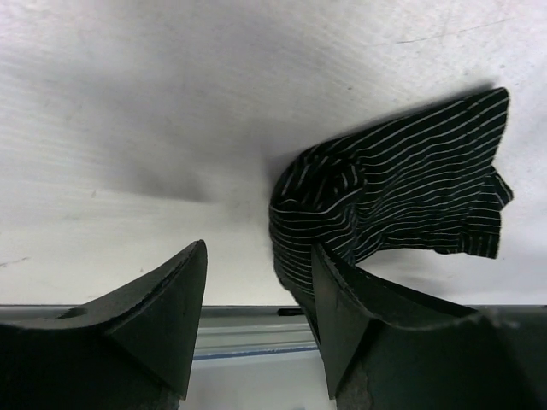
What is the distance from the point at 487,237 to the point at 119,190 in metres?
0.22

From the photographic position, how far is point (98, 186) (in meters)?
0.14

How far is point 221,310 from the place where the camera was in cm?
27.1

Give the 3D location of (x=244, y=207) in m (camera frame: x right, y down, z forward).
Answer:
(-0.015, -0.001, 0.178)

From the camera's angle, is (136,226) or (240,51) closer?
(240,51)

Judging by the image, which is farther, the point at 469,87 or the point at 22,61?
the point at 469,87

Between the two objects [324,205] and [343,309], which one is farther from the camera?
[324,205]

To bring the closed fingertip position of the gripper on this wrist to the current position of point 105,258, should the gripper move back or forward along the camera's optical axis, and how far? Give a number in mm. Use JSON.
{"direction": "forward", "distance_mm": 32}

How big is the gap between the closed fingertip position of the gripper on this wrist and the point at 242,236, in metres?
0.05

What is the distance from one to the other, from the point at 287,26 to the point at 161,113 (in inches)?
2.16

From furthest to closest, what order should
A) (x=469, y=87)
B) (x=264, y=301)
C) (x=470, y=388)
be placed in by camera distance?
1. (x=264, y=301)
2. (x=469, y=87)
3. (x=470, y=388)

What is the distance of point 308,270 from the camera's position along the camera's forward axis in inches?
6.94

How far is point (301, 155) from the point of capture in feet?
0.52

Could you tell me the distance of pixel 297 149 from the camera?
0.16 m

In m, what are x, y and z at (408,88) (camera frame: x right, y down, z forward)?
(0.059, -0.053, 0.146)

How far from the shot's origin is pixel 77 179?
0.14 meters

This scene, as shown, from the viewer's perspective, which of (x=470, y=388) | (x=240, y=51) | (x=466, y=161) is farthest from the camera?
(x=466, y=161)

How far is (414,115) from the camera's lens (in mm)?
155

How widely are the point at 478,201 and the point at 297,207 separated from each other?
4.84 inches

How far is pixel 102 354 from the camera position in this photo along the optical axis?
0.06 metres

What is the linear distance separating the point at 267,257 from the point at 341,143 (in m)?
0.10

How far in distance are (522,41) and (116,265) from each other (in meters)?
0.22

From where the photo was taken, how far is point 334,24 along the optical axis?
117 millimetres

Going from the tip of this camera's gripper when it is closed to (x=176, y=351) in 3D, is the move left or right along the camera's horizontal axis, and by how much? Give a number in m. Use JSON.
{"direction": "left", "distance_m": 0.024}

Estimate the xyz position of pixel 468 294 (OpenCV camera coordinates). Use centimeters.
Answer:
(23.0, 9.9, 38.8)

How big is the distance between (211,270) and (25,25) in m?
0.15

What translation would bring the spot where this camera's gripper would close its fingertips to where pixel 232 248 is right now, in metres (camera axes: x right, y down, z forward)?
(-0.018, 0.007, 0.054)
